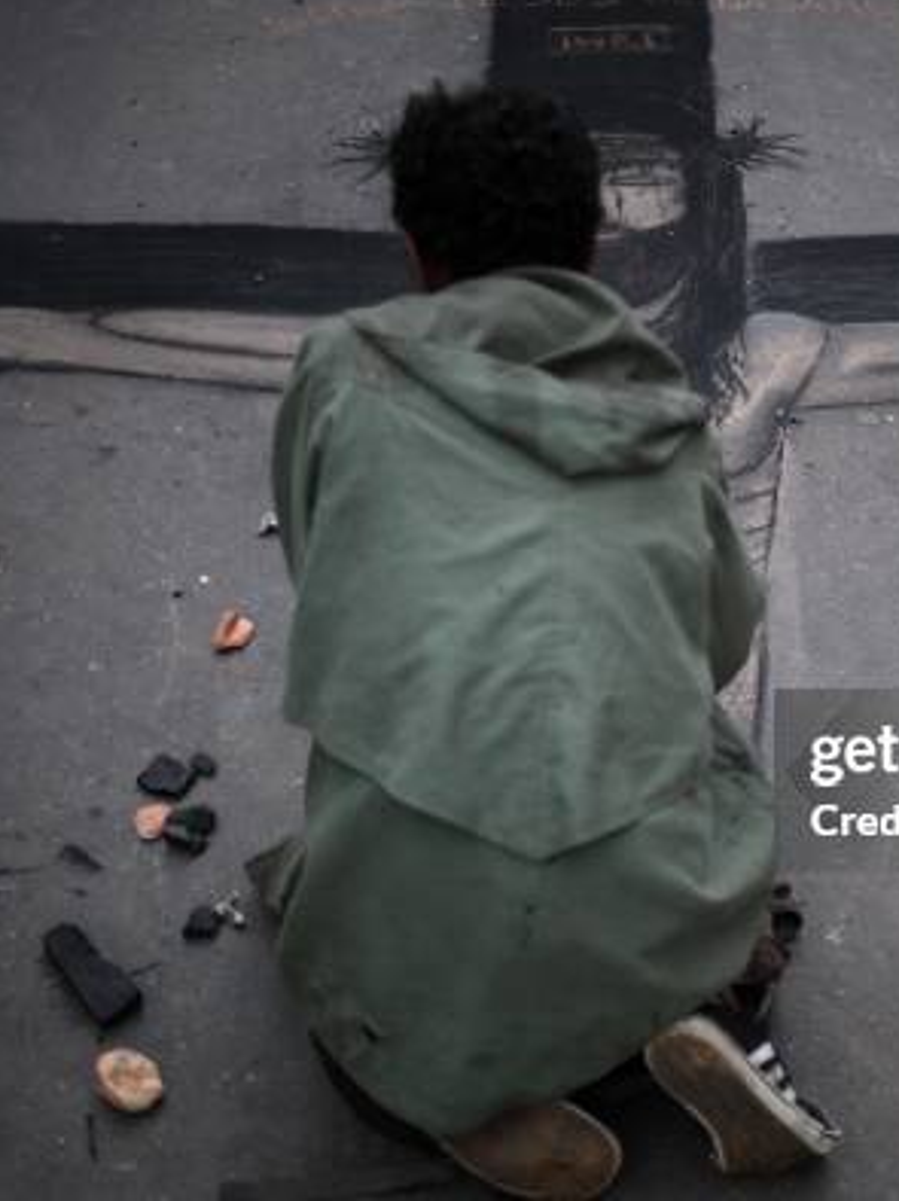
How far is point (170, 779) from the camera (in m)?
2.979
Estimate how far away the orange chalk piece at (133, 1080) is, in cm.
256.2
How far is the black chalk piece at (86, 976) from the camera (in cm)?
268.4
